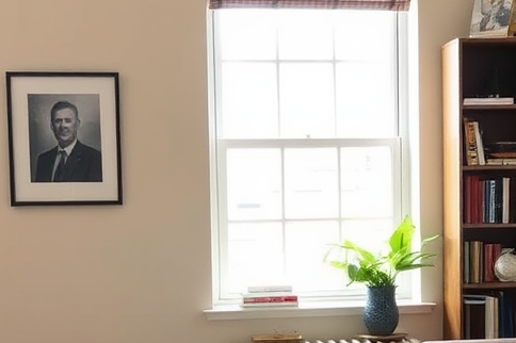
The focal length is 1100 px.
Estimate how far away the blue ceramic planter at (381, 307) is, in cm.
529.3
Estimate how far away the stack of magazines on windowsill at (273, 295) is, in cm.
534.0
